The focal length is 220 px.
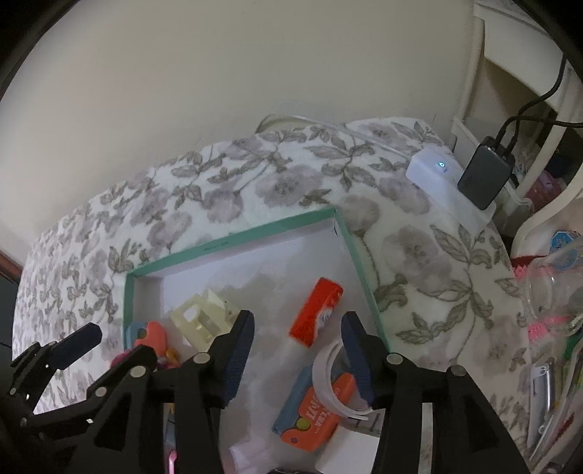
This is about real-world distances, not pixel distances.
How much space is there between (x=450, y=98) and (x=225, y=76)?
15.76 inches

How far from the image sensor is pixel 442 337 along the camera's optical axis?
0.157m

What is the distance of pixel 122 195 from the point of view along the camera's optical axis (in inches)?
12.11

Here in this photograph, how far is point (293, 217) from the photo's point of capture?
194mm

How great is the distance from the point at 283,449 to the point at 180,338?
138 mm

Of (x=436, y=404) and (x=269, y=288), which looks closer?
(x=436, y=404)

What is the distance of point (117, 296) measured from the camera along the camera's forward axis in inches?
8.58

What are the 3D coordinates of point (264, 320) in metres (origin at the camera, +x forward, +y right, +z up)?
(0.184, -0.026, -0.054)

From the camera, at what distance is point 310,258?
0.203 meters

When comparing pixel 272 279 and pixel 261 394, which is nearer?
pixel 261 394

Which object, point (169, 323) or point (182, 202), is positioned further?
point (182, 202)

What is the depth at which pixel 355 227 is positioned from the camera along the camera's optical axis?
21.5 centimetres

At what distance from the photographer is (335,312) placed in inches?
7.05

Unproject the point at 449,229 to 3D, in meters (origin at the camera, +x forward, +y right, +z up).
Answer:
(0.200, 0.167, 0.029)

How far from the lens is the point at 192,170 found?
29.1cm

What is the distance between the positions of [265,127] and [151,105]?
0.208 metres

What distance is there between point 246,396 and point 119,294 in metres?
0.206

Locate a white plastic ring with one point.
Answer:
[328,379]
